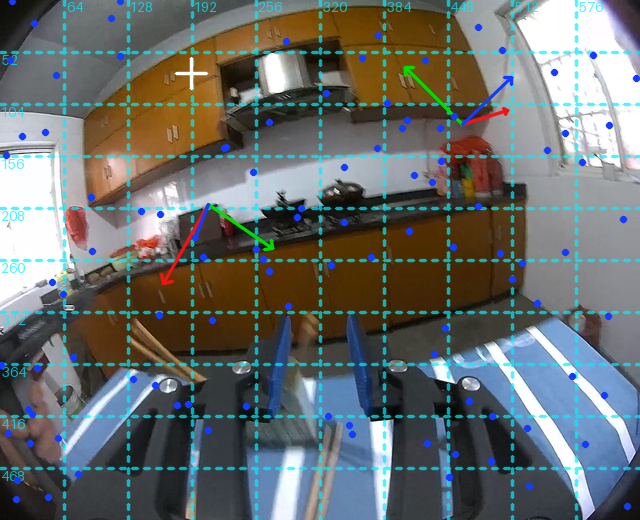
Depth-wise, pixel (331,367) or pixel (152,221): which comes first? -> pixel (331,367)
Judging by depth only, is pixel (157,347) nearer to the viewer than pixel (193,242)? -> Yes
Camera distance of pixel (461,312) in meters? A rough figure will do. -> 1.6
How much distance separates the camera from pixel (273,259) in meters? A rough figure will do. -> 1.4
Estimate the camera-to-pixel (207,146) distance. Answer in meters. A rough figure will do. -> 1.5
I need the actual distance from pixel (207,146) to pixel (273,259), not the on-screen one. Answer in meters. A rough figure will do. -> 1.0
